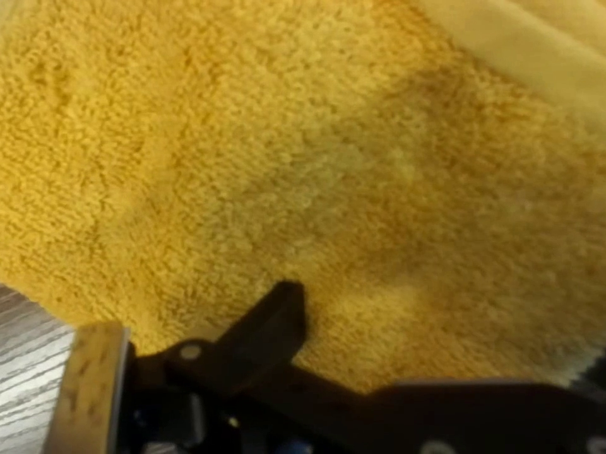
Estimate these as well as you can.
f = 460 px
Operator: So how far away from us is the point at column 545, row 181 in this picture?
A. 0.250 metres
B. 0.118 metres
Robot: B. 0.118 metres
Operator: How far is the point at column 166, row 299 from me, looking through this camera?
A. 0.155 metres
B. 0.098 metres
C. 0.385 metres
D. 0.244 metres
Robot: A. 0.155 metres
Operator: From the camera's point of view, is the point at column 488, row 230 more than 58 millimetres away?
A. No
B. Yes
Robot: B. Yes
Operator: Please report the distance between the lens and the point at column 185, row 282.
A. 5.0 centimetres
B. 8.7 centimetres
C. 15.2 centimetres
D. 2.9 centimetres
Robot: C. 15.2 centimetres
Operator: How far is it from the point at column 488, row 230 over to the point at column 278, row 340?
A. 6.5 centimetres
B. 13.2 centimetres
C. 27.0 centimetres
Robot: A. 6.5 centimetres
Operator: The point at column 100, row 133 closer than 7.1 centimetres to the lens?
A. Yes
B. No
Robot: B. No
